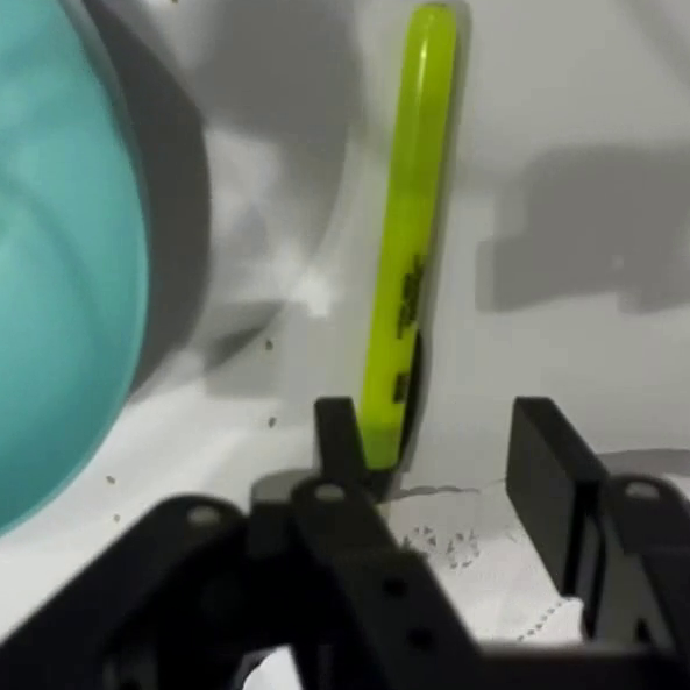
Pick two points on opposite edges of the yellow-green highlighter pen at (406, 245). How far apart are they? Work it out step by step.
Physical size ≈ 13.0 cm
Opposite edges: (376, 472), (438, 3)
Apparent size = √((438 − 376)² + (472 − 3)²) = 473 px
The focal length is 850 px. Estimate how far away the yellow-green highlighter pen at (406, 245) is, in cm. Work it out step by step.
Depth = focal length × physical size ÷ apparent size = 850 × 13.0 ÷ 473 = 23.4 cm
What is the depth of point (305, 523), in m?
0.120
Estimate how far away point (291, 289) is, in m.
0.239
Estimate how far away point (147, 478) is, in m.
0.272
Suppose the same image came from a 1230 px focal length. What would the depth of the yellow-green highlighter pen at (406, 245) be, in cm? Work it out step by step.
Depth = focal length × physical size ÷ apparent size = 1230 × 13.0 ÷ 473 = 33.8 cm
